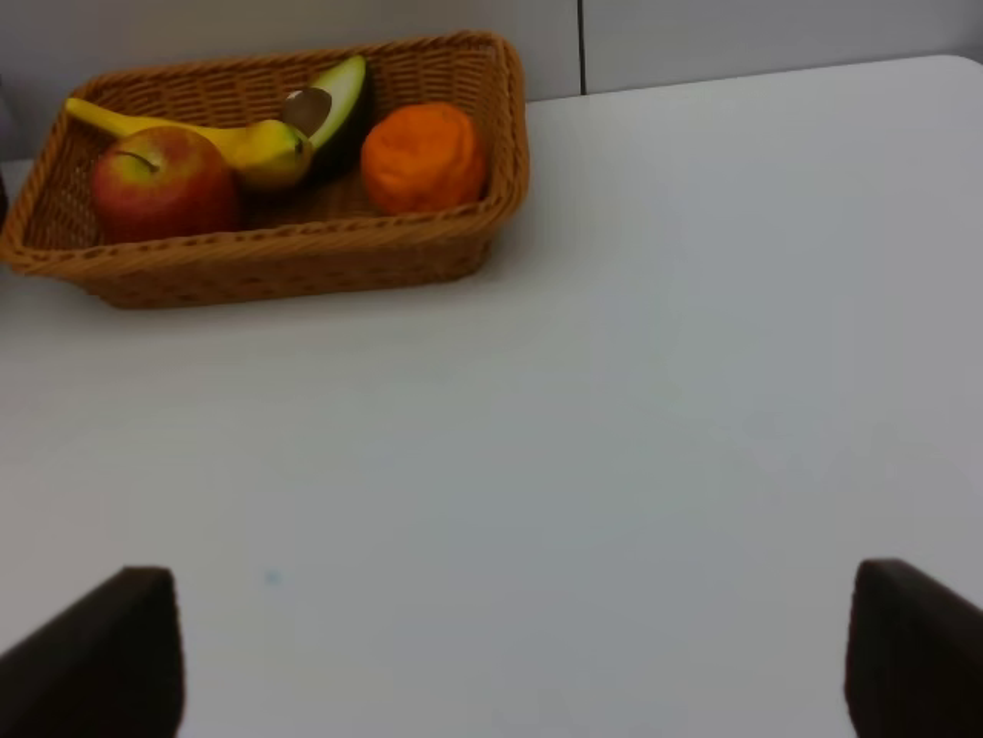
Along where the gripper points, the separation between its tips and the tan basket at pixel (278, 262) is 39.1 cm.
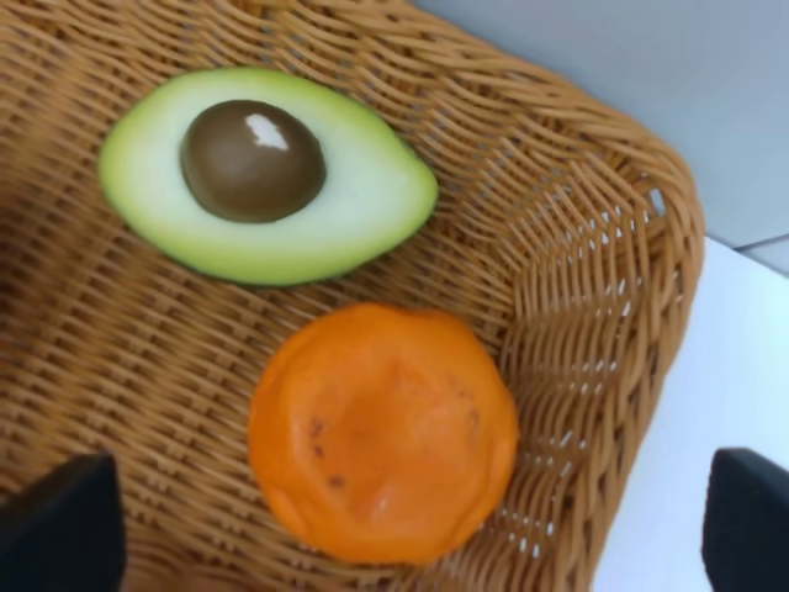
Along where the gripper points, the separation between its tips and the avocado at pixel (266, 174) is 9.7 cm.
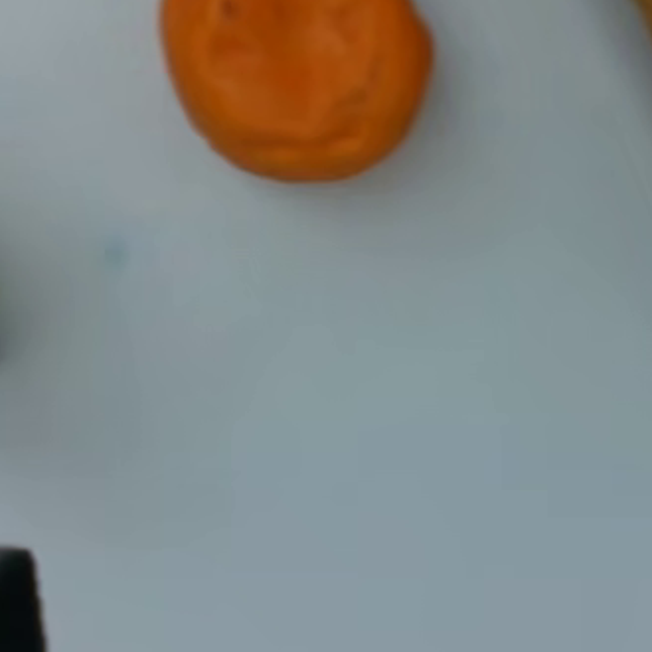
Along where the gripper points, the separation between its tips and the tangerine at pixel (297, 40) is 20.4 cm.
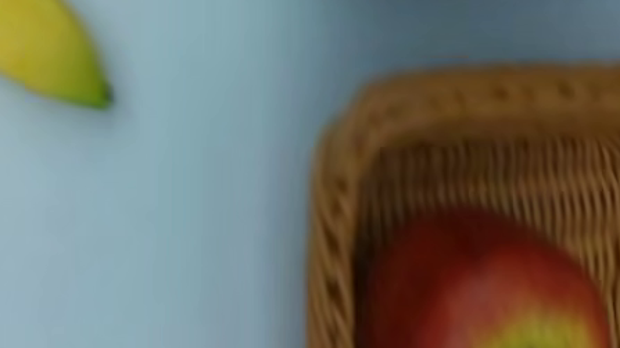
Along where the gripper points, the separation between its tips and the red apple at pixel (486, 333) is 11.1 cm.
